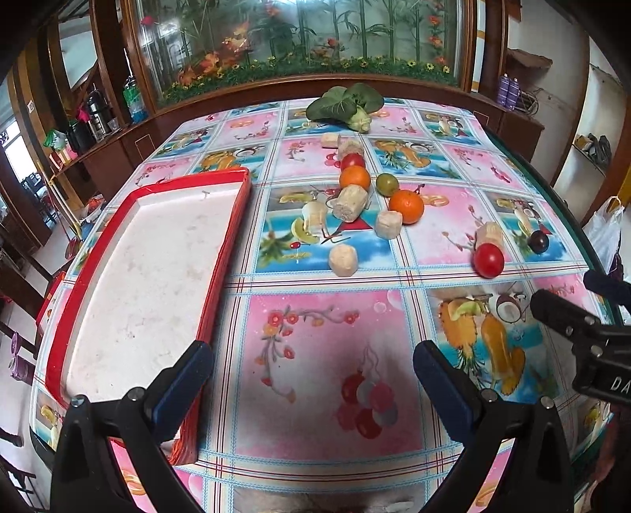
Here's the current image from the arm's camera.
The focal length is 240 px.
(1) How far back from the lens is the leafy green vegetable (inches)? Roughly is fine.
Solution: That's 13 in.
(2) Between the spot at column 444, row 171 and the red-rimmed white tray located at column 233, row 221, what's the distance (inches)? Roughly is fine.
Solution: approx 11 in
